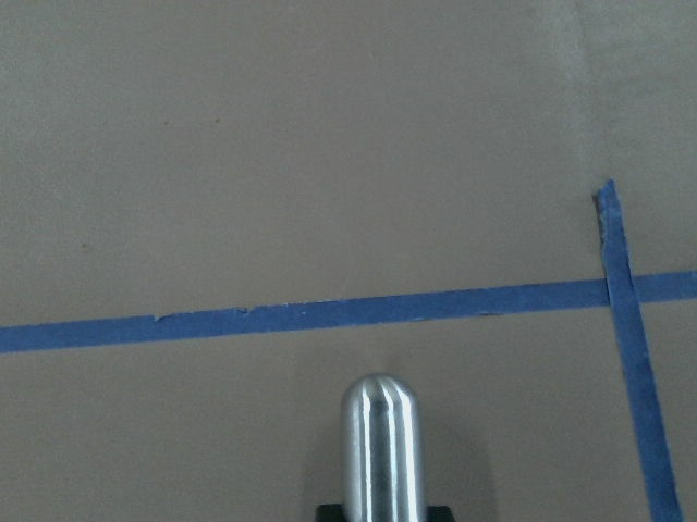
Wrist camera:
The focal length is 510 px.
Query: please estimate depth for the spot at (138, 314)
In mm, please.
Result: Roughly 188 mm
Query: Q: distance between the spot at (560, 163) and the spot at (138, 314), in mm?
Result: Roughly 167 mm
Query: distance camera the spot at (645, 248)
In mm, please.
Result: Roughly 181 mm
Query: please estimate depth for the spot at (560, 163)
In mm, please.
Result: Roughly 190 mm
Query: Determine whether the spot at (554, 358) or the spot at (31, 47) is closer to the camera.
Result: The spot at (554, 358)
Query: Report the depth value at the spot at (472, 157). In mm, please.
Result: Roughly 193 mm
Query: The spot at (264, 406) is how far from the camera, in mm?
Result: Roughly 178 mm
